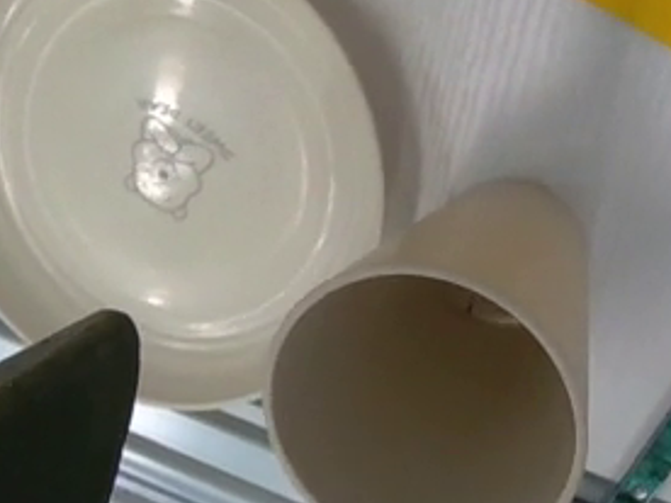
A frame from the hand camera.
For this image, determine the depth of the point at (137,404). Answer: From the viewpoint of this photo, the point at (137,404) is 0.45 m away.
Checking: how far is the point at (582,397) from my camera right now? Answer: Seen from the camera, the point at (582,397) lies at a depth of 0.23 m.
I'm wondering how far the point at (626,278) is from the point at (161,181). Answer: The point at (161,181) and the point at (626,278) sit about 0.19 m from each other.
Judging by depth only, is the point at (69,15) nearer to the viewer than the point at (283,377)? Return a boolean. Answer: false
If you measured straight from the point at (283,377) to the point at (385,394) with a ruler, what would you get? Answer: In the real scene, the point at (283,377) and the point at (385,394) are separated by 0.04 m, point to point.
